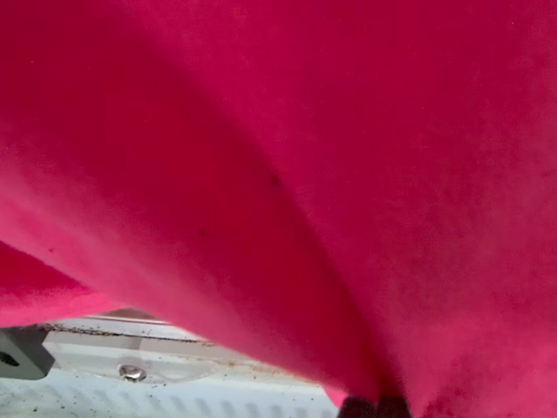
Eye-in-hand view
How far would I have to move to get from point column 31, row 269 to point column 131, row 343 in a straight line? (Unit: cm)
6.0 centimeters.
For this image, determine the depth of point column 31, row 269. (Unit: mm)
131 millimeters.
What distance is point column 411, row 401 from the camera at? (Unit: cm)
10.7 centimeters.
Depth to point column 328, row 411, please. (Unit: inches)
7.7 inches.
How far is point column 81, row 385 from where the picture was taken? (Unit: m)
0.214 meters.
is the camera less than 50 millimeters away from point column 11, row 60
No.
